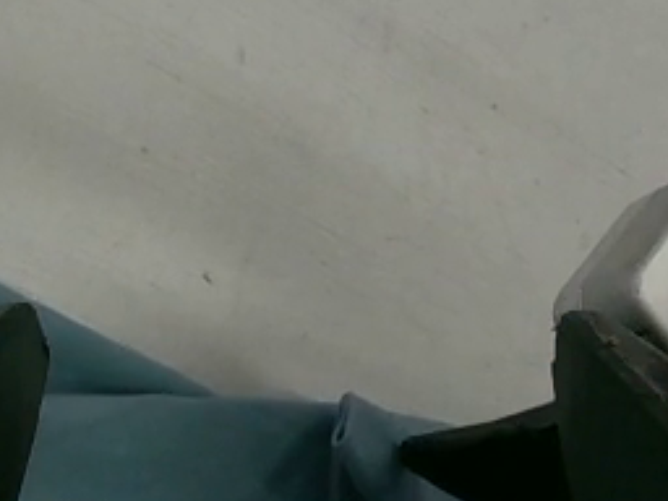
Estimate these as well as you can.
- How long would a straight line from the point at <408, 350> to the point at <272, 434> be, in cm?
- 6.9 cm
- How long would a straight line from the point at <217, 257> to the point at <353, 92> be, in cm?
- 8.6 cm
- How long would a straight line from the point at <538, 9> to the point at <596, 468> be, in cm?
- 34.3 cm
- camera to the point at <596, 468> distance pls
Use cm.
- 12.6 cm
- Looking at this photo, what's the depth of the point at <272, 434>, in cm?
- 33.6 cm
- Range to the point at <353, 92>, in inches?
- 15.2 in
